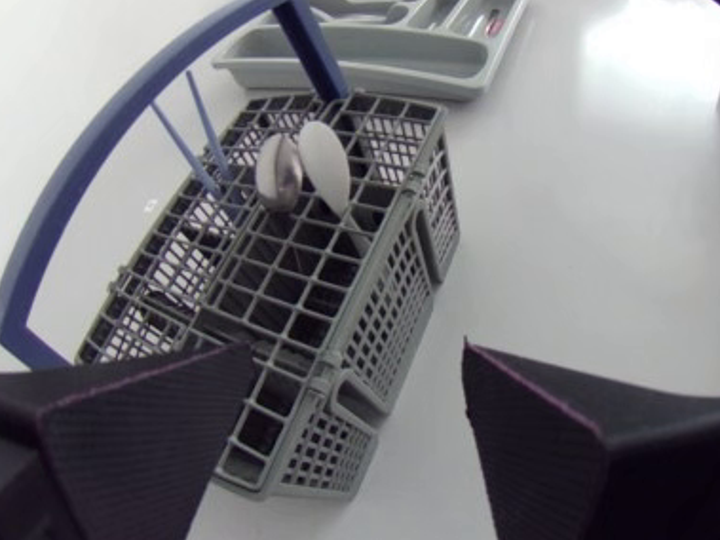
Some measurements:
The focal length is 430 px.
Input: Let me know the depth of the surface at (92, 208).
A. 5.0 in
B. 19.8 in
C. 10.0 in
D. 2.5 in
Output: B
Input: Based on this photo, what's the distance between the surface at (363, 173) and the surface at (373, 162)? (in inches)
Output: 0.4 in
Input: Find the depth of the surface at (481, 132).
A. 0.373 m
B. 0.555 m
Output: A
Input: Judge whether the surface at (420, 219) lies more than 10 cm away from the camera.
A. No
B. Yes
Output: B
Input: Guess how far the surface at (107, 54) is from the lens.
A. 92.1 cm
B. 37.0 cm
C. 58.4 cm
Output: C
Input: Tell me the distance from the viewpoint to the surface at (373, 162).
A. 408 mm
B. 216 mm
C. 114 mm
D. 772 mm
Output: B
